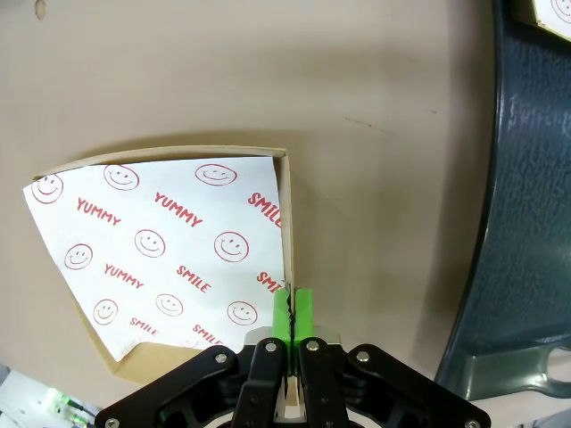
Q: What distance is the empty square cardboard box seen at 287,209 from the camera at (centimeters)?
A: 13.6 cm
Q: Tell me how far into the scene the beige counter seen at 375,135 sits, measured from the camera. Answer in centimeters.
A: 13.1 cm
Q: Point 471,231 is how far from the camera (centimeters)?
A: 14.4 cm
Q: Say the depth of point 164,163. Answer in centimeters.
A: 12.6 cm
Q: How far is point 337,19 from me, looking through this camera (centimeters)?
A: 11.2 cm
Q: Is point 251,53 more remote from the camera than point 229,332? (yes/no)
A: no
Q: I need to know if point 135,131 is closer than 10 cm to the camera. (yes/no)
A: no
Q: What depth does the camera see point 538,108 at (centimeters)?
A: 11.0 cm
